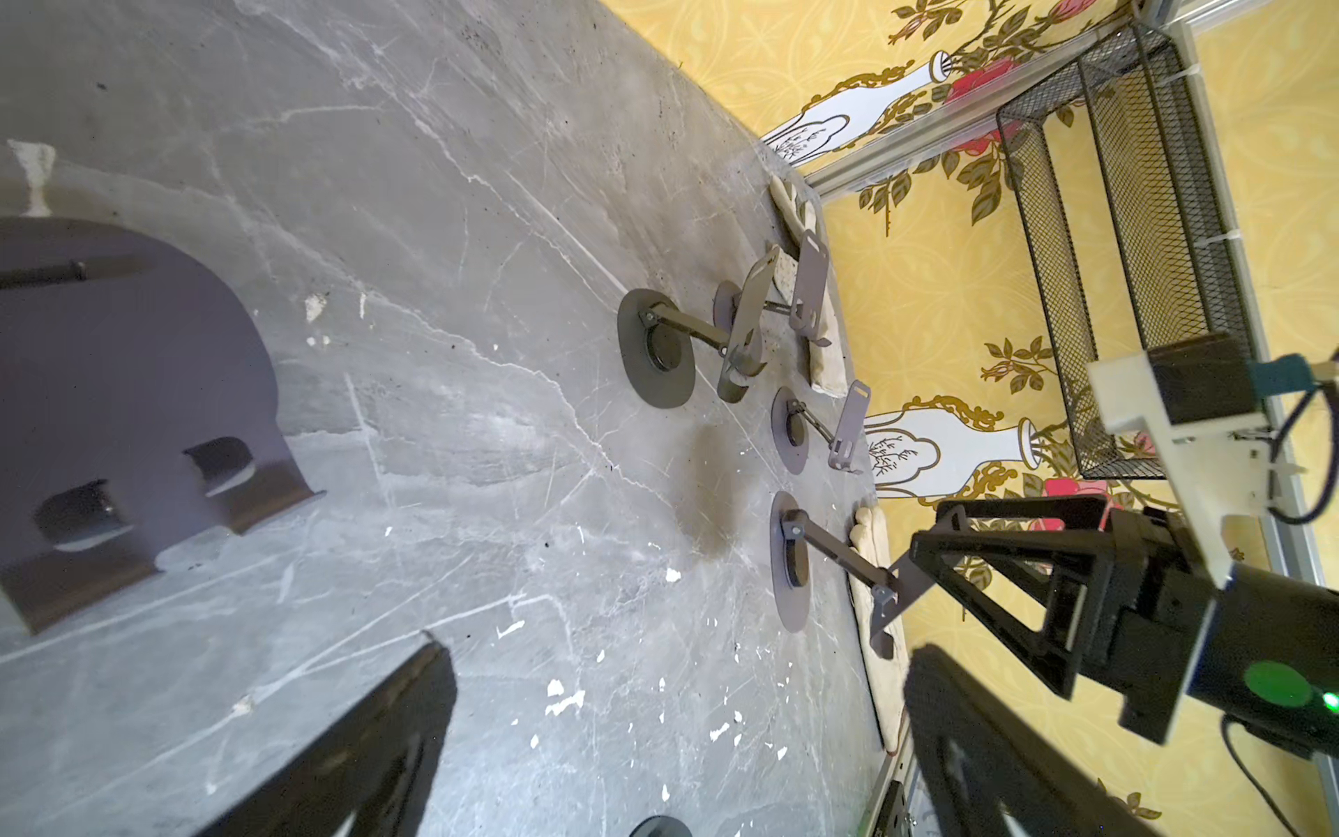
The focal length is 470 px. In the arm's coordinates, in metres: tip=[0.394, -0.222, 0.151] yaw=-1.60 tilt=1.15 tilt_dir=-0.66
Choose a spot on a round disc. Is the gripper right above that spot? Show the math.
Round disc: at (662, 388)
Going straight down, the gripper lands at: (380, 637)
Gap right in the picture ≈ 0.155 m
Gap up in the picture ≈ 0.144 m
Picture right, in the arm's axes = (cos(yaw), sin(yaw)) = (cos(-1.60), sin(-1.60)) = (-0.029, -1.000)
Picture up, in the arm's axes = (-sin(yaw), cos(yaw)) = (1.000, -0.029)
Move = gap right × picture right + gap up × picture up = 0.155 × (-0.029, -1.000) + 0.144 × (1.000, -0.029) = (0.140, -0.159) m
Goal = tip + move = (0.394, -0.222) + (0.140, -0.159) = (0.534, -0.381) m
Length of the move = √(0.140² + (-0.159)²) = 0.212 m
Lined up (within 0.02 m)? 0.212 ≥ 0.02, so no
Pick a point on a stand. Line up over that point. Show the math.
Stand: at (792, 413)
Going straight down, the gripper lands at: (380, 637)
Gap right in the picture ≈ 0.359 m
Gap up in the picture ≈ 0.181 m
Picture right, in the arm's axes = (cos(yaw), sin(yaw)) = (cos(-1.60), sin(-1.60)) = (-0.029, -1.000)
Picture up, in the arm's axes = (-sin(yaw), cos(yaw)) = (1.000, -0.029)
Move = gap right × picture right + gap up × picture up = 0.359 × (-0.029, -1.000) + 0.181 × (1.000, -0.029) = (0.171, -0.364) m
Goal = tip + move = (0.394, -0.222) + (0.171, -0.364) = (0.565, -0.586) m
Length of the move = √(0.171² + (-0.364)²) = 0.402 m
Lined up already (within 0.02 m)? 0.402 ≥ 0.02, so no
